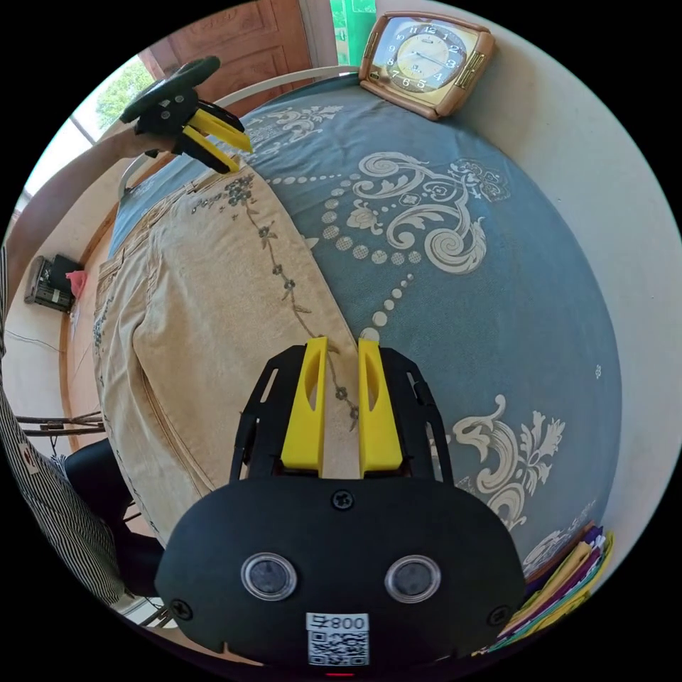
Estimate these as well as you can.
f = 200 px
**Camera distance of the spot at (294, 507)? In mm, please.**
Looks like 43mm.

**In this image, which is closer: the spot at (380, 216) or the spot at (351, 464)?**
Going with the spot at (351, 464).

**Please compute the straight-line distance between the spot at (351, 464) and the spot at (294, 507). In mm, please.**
Looks like 180mm.

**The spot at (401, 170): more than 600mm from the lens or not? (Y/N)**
N

